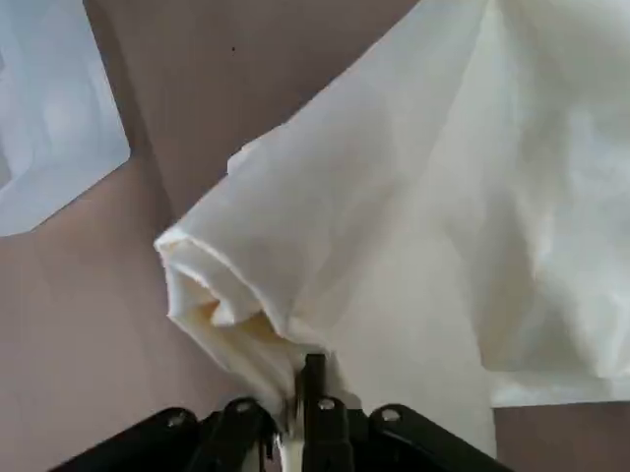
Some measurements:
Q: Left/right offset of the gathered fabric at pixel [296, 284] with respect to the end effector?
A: Right: 0.2 cm
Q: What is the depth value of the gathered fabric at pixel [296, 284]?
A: 12.9 cm
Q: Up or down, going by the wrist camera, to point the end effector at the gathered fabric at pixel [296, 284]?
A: Up
